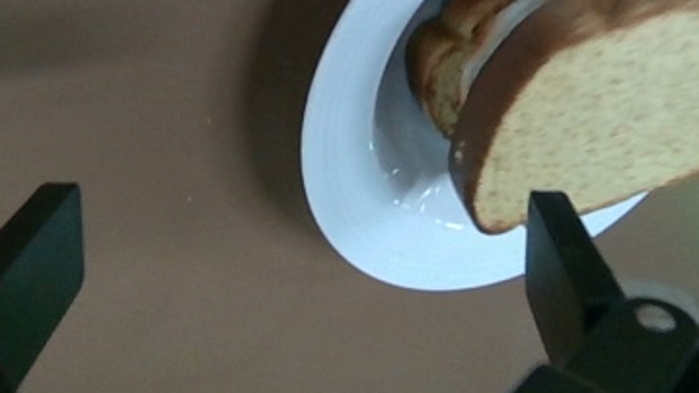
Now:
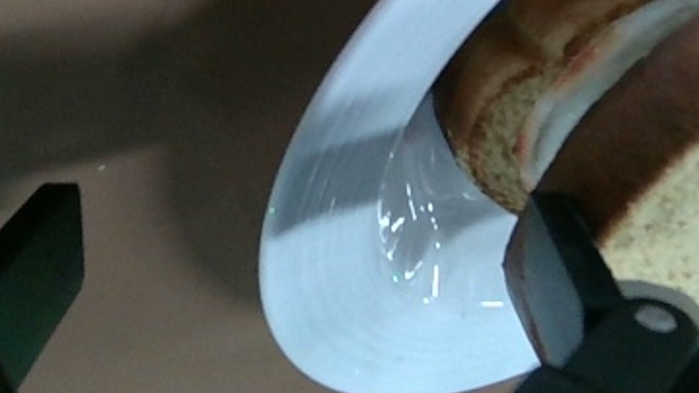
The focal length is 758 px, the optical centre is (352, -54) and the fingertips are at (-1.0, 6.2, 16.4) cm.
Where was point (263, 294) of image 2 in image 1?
[306, 188]
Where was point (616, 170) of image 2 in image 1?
[495, 94]
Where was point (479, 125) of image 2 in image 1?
[430, 85]
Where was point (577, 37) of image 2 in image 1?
[478, 24]
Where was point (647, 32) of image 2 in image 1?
[514, 18]
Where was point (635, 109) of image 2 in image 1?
[501, 63]
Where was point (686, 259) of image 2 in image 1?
[551, 154]
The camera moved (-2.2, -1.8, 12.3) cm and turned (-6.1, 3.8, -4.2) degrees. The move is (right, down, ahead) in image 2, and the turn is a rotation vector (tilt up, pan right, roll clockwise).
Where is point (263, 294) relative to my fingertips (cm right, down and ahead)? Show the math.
Same point in image 1: (306, 188)
Lens distortion: small
Without the rotation = (306, 188) rotated by (6.1, -3.8, 4.2) degrees = (243, 97)
Shift in y = 97 − 294 = -197 px
Pixels from centre = 97 − (-54) = 151 px
Depth = (focal length × move down − pixels from centre × move ahead) / shift = (758 × (-1.8) − 151 × 12.3) / (-197) = (-1364.4 − 1857.3) / (-197) = -3221.7 / (-197) = 16.4 cm
Right of the camera = (x − centre x) × depth / focal length = (263 − 352) × 16.4 / 758 = -1.9 cm
Down from the camera = (y − centre y) × depth / focal length = (294 − (-54)) × 16.4 / 758 = 7.5 cm
Offset = (right, down, depth) − fingertips = (-1.9, 7.5, 16.4) − (-1.0, 6.2, 16.4) = (-0.9, 1.3, 0.0) cm
Would the fingertips close on that exact spot? maybe
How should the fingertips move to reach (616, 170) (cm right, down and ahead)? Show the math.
Same point in image 1: (495, 94)
Lens distortion: small
Without the rotation = (495, 94) rotated by (6.1, -3.8, 4.2) degrees = (434, 19)
Shift in x = 434 − 616 = -182 px
Pixels from centre = 434 − 352 = 82 px
Depth = (focal length × move right − pixels from centre × move ahead) / shift = (758 × (-2.2) − 82 × 12.3) / (-182) = (-1667.6 − 1008.6) / (-182) = -2676.2 / (-182) = 14.7 cm
Right of the camera = (x − centre x) × depth / focal length = (616 − 352) × 14.7 / 758 = 5.1 cm
Down from the camera = (y − centre y) × depth / focal length = (170 − (-54)) × 14.7 / 758 = 4.3 cm
Offset = (right, down, depth) − fingertips = (5.1, 4.3, 14.7) − (-1.0, 6.2, 16.4) = (6.1, -1.9, -1.7) cm
Would the fingertips close on that exact spot? no
